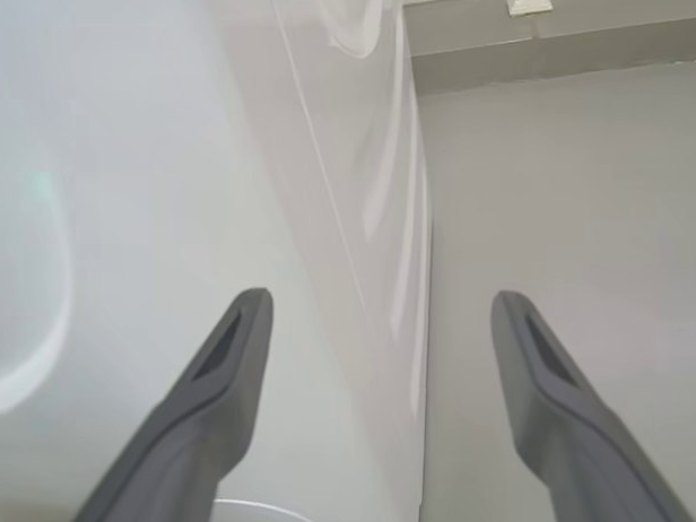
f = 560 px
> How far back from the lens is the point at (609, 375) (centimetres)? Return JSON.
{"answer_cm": 49.5}
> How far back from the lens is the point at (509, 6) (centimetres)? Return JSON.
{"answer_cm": 89.6}
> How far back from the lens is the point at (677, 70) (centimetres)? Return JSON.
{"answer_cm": 82.0}
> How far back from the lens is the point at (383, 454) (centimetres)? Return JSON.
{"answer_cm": 30.6}
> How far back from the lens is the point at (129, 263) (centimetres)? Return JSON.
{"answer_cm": 20.1}
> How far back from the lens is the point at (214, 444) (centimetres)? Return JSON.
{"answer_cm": 7.4}
